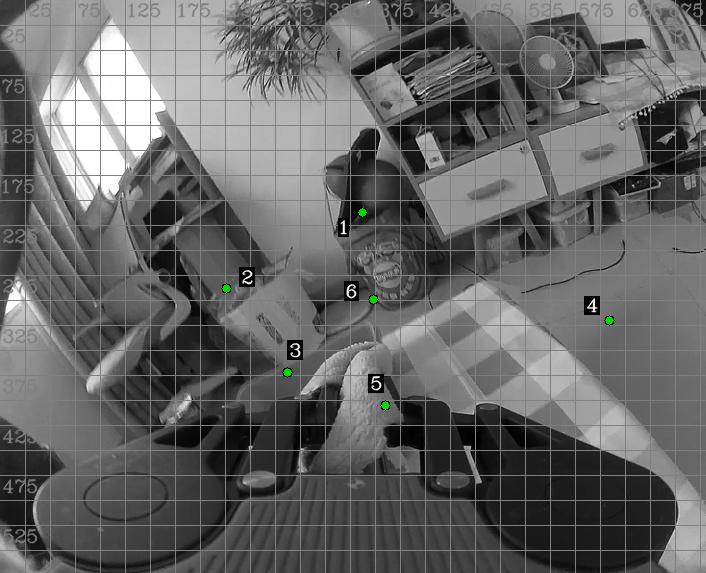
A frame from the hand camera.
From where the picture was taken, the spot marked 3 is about 48.7 centimetres away.
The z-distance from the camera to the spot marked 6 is 134.6 centimetres.
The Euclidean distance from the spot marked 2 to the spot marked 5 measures 122.7 centimetres.
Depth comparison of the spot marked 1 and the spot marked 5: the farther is the spot marked 1.
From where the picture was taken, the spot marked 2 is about 120.8 centimetres away.
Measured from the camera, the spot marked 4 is 61.9 centimetres away.
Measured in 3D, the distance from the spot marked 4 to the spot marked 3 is 72.8 centimetres.
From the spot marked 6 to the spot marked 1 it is 40.2 centimetres.
